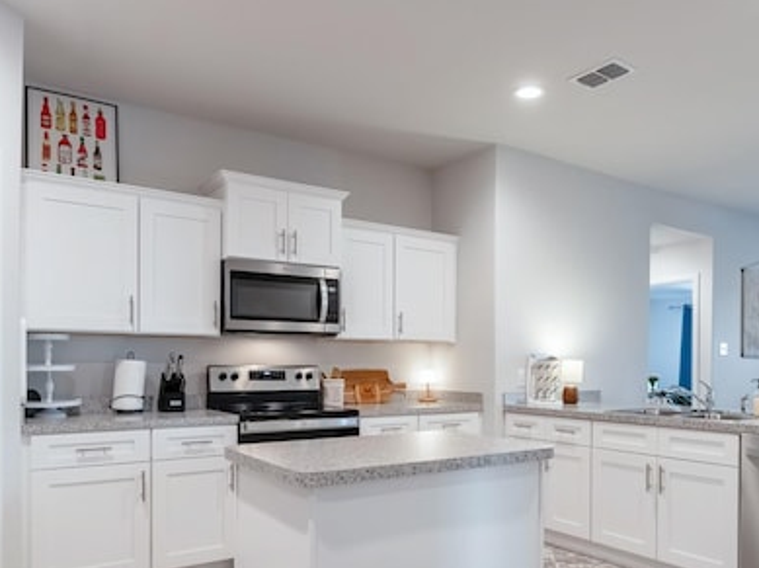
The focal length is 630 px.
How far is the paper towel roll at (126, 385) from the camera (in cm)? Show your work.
Edges: (130, 358), (127, 412)
Actual size ≈ 29.1 cm
Apparent size = √((130 − 127)² + (412 − 358)²) = 54 px
Depth = focal length × actual size ÷ apparent size = 630 × 29.1 ÷ 54 = 339.5 cm
